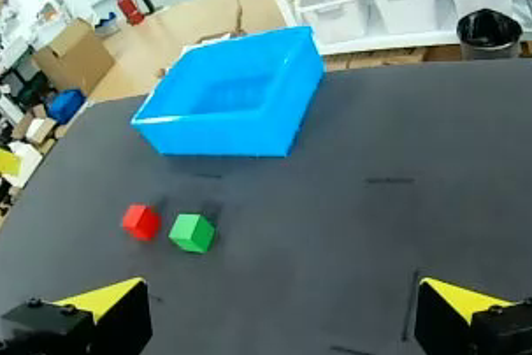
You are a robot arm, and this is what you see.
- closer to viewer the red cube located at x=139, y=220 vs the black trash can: red cube
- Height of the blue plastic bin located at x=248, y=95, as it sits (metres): 0.072
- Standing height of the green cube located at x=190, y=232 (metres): 0.028
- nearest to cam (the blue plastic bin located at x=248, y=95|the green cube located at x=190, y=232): green cube
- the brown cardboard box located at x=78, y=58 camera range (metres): 2.883
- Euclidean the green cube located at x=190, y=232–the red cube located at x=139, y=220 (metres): 0.089
